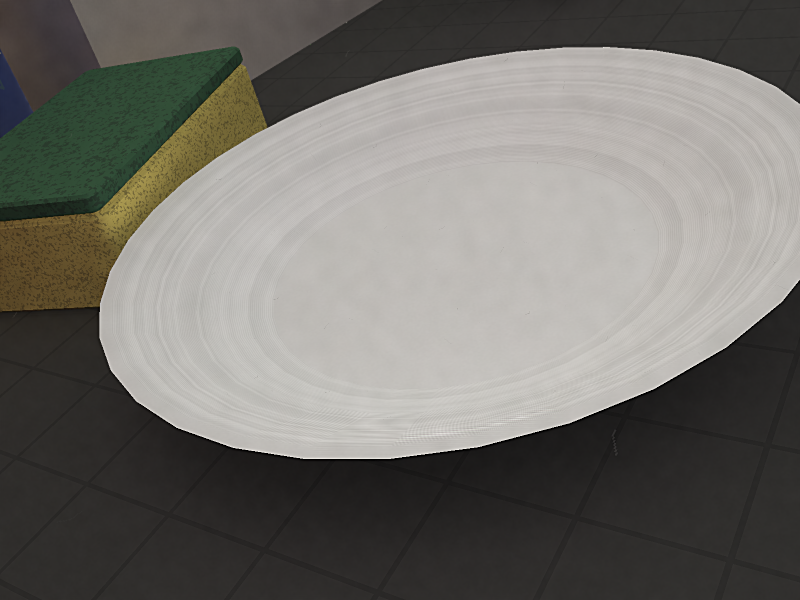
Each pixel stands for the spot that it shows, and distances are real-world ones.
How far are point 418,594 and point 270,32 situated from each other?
0.319 meters

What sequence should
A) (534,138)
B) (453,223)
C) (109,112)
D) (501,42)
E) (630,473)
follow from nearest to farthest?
(630,473)
(453,223)
(534,138)
(109,112)
(501,42)

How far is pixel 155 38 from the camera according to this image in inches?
14.45

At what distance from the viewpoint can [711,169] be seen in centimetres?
22.4

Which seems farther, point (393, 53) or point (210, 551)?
point (393, 53)

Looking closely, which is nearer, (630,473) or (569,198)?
(630,473)

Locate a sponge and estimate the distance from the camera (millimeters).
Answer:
[109, 168], 251 millimeters

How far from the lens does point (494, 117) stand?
282 mm

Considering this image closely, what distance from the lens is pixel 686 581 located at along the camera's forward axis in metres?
0.145

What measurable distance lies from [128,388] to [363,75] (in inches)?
8.94

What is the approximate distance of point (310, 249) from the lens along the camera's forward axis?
0.258m

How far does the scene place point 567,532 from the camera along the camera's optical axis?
159 mm

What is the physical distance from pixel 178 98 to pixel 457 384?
154mm

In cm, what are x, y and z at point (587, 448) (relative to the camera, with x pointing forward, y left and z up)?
(17.4, -3.8, -3.0)

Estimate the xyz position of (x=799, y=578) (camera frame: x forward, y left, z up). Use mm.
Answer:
(141, -65, -45)

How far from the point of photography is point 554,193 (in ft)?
0.819

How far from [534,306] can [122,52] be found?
0.763 feet

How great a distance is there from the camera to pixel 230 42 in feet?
1.299
